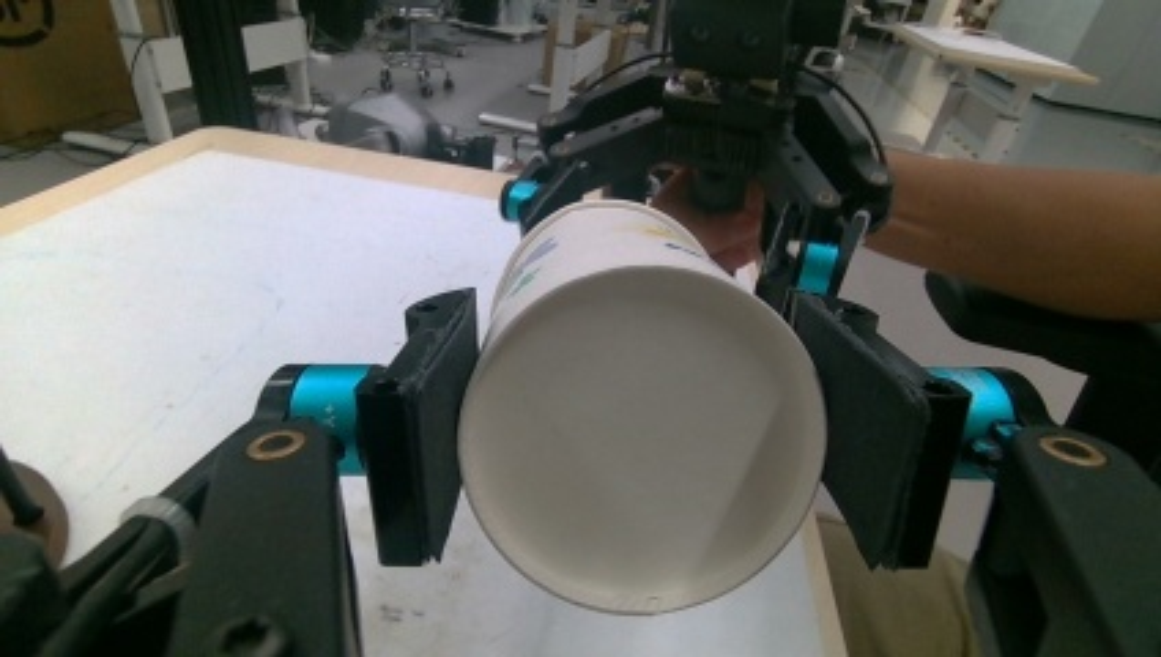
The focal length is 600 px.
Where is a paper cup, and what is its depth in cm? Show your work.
Position in the image: (642, 425)
Edge pixels: (481, 365), (821, 469)
Apparent span = √((821 - 481)² + (469 - 365)²) = 356 px
Actual span ≈ 5.1 cm
Depth = focal length · actual span / apparent span = 600 · 5.1 / 356 = 8.6 cm
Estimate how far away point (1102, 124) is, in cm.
437.3
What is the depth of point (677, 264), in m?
0.08
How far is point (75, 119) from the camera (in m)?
2.03
